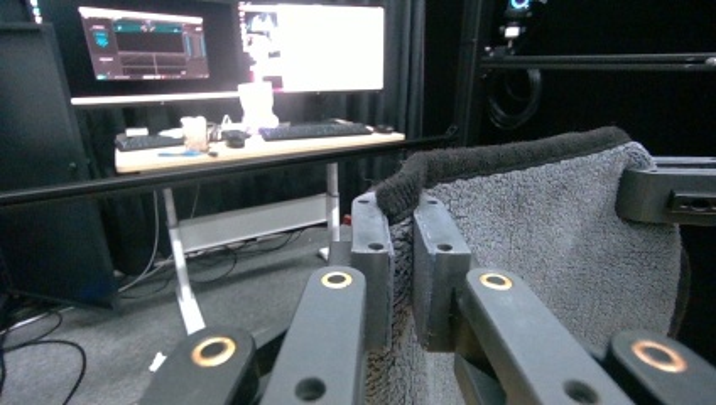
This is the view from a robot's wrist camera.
Point to the towel. If it isn't there, say "can't see it". <539, 253>
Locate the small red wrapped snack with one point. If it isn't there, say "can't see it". can't see it
What is the direct line distance between the surface at <696, 125> and the surface at <17, 117>? 1.992 m
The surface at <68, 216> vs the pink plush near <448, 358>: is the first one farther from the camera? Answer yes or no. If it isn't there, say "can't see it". can't see it
Estimate the depth separation of the surface at <59, 159> relative to the surface at <475, 365>. 1.122 m
